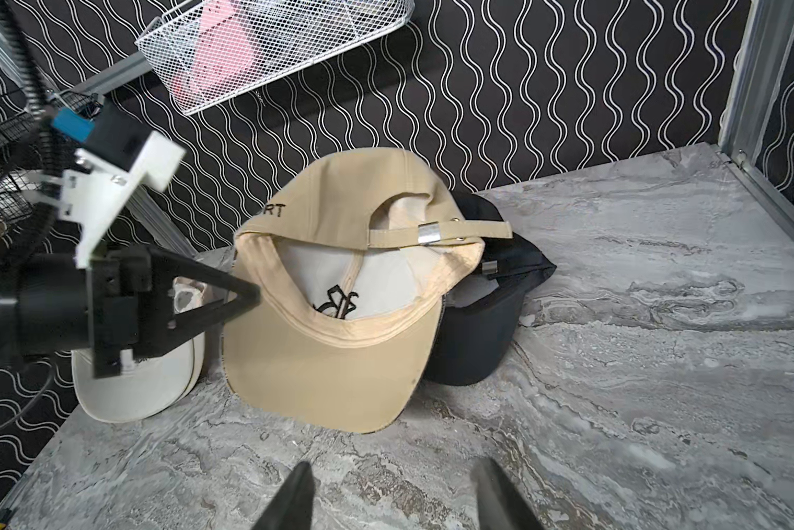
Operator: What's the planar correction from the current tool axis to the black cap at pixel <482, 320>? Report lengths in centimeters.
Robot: Right by 9.5 cm, then down by 13.3 cm
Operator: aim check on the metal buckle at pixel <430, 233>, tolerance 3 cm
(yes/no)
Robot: No
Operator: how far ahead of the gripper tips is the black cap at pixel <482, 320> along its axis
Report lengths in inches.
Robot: 11.2 in
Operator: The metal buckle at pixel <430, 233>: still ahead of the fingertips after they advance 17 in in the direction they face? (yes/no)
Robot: No
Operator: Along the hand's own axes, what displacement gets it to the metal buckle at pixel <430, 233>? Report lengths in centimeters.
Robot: Right by 3.1 cm, then down by 3.6 cm, then forward by 28.8 cm
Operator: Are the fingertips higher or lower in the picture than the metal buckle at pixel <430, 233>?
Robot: Lower
